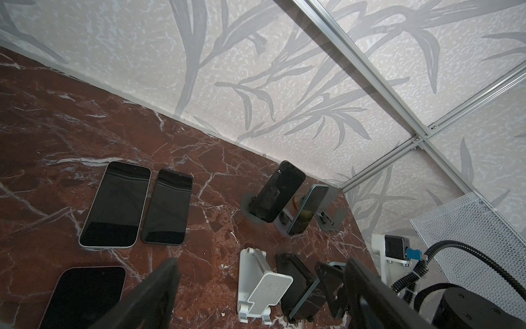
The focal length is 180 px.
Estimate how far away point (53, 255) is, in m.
0.247
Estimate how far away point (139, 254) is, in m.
0.302
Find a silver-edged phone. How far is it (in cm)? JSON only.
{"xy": [115, 205], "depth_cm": 31.3}
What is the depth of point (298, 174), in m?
0.423
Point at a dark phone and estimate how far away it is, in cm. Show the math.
Position in the image: (168, 207)
Endpoints: (161, 244), (176, 171)
Apparent span = sqrt((176 - 161)^2 + (244 - 171)^2) = 75 px
Real span: about 14.2 cm
Distance = focal length * real span / apparent span = 180 * 14.2 / 75 = 34.1 cm
